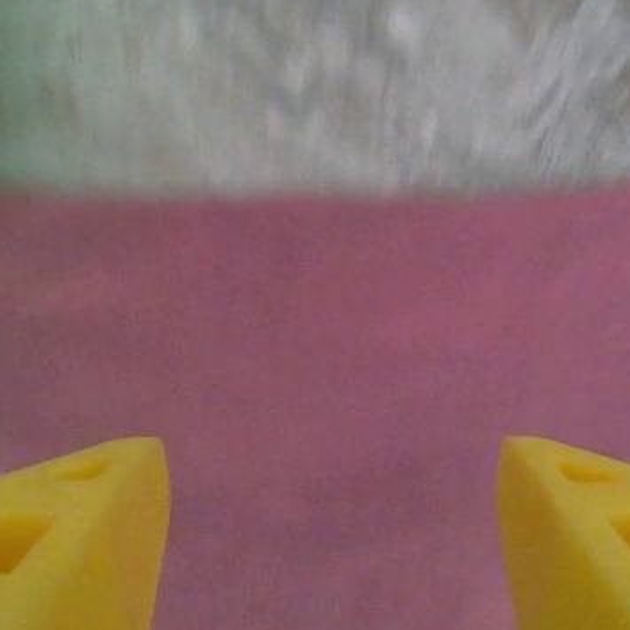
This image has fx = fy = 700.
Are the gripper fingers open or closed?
open

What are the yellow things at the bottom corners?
They are the two fingers of a gripper.

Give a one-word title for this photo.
Gripper

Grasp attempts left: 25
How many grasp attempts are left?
There are 25 grasp attempts left.

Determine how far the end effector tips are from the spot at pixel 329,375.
roughly 15.3 centimetres

